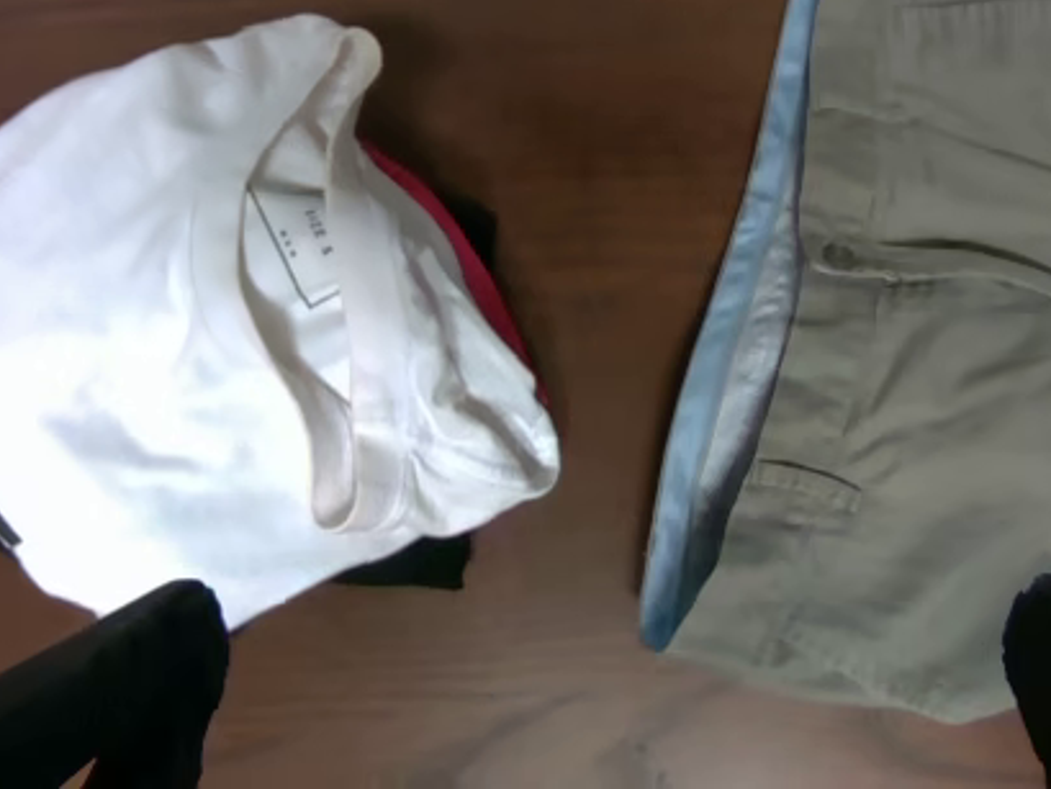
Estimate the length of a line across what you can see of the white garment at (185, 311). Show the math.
Actual size ≈ 20.1 cm
Endpoints: (89, 78), (300, 589)
Size in the image = √((300 - 89)² + (589 - 78)²) = 553 px
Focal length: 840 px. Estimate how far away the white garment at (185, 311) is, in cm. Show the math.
Depth = focal length · actual size / size in the image = 840 · 20.1 / 553 = 30.5 cm
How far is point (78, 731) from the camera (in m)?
0.070
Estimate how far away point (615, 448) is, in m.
0.413
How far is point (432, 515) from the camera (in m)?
0.324
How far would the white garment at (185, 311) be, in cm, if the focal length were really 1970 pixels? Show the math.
Depth = focal length · actual size / size in the image = 1970 · 20.1 / 553 = 71.6 cm
